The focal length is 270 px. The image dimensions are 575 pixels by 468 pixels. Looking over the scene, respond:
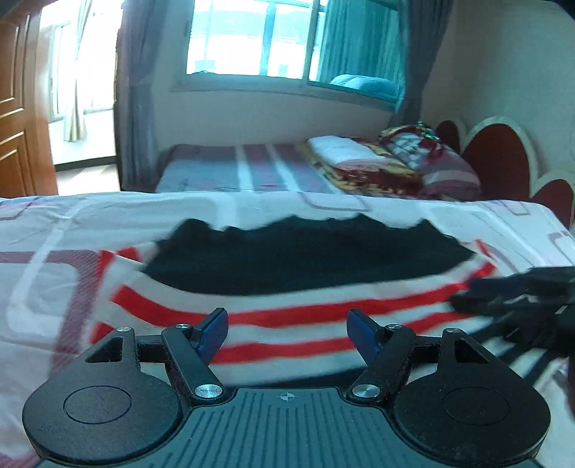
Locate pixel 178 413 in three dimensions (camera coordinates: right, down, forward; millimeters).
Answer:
(-28, 41, 54)

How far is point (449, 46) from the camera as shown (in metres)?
1.433

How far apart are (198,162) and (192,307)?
128.4 centimetres

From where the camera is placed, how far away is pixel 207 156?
1.408 metres

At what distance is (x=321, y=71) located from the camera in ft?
8.582

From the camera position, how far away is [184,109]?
1420mm

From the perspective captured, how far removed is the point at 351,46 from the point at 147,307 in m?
3.514

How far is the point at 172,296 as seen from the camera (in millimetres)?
206

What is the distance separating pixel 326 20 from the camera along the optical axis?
228.8 centimetres

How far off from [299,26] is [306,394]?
82.53 inches

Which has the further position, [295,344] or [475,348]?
[295,344]

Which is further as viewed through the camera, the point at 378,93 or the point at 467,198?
the point at 378,93

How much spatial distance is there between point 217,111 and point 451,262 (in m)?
1.624

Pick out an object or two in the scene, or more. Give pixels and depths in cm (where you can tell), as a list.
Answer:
- bright window (248, 36)
- white bedsheet (90, 230): 25.6 cm
- patterned pillow (431, 158): 132.5 cm

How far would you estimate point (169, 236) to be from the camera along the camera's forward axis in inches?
10.43

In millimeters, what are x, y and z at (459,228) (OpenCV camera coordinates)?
(294, -34, 395)

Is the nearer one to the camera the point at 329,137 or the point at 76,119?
the point at 329,137

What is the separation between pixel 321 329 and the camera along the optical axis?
0.203m
